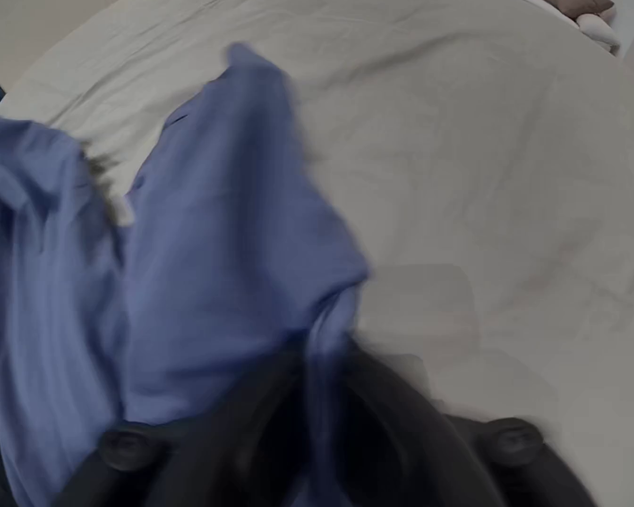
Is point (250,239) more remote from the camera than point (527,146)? nope
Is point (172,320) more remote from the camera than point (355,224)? nope
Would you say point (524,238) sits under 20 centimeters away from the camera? yep
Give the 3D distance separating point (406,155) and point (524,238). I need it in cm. It's about 8.4 centimeters.
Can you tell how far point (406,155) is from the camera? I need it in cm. Around 14.1 centimeters.
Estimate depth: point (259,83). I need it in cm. It's about 12.6 centimeters away.
